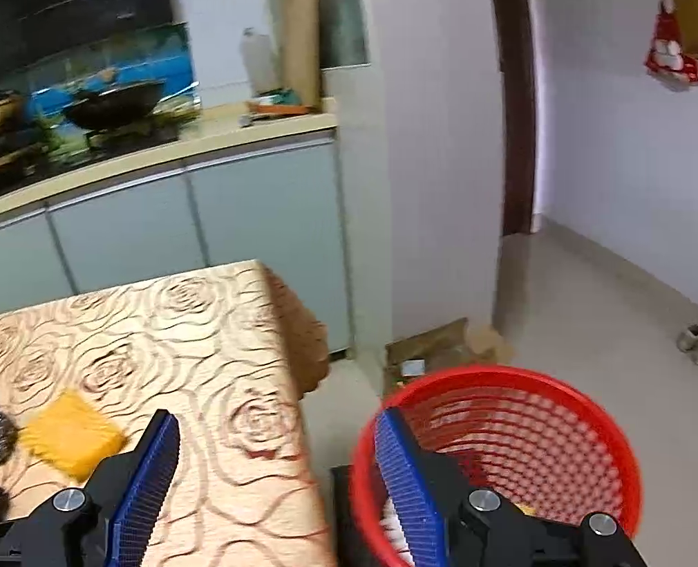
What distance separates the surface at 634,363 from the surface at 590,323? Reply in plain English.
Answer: Straight-line distance, the surface at 634,363 to the surface at 590,323: 0.266 m.
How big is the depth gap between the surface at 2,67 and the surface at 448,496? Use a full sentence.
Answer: The extra depth of the surface at 2,67 over the surface at 448,496 is 0.839 m.
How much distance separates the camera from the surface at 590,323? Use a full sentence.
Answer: The distance between the camera and the surface at 590,323 comes out to 1.494 m.
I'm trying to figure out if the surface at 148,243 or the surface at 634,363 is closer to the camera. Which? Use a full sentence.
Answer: Checking the surface at 148,243 against the surface at 634,363, the one with less depth is the surface at 148,243.
